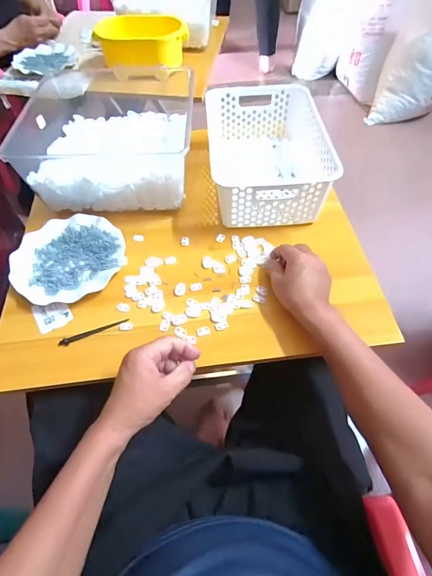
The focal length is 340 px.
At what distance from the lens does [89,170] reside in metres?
0.581

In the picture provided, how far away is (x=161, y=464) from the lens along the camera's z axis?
1.561ft

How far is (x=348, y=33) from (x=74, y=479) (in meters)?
2.120

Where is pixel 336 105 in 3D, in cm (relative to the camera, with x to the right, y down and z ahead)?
(68.7, -104.0, 196.4)

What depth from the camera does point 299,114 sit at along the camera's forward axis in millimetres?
737

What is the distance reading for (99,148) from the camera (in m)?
0.713

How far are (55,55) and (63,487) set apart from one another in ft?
3.889

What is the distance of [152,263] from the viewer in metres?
0.583

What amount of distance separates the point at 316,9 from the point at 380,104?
23.70 inches

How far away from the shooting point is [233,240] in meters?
0.613

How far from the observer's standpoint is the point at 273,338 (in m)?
0.503

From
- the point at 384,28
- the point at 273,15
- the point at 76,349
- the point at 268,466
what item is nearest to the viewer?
the point at 268,466

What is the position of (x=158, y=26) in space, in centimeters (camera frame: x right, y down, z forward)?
(-15.5, -70.7, 93.1)

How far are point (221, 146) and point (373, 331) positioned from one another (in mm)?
513

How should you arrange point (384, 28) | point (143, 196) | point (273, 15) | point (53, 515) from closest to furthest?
point (53, 515), point (143, 196), point (384, 28), point (273, 15)

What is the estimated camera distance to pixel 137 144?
719mm

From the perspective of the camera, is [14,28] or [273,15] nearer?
[14,28]

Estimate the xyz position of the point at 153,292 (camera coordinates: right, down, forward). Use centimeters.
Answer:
(-10.1, 0.7, 55.2)

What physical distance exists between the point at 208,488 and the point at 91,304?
316 mm

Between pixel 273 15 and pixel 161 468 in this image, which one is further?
pixel 273 15

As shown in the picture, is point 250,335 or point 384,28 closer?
point 250,335

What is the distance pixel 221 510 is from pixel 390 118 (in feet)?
6.086

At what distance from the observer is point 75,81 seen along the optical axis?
0.928m
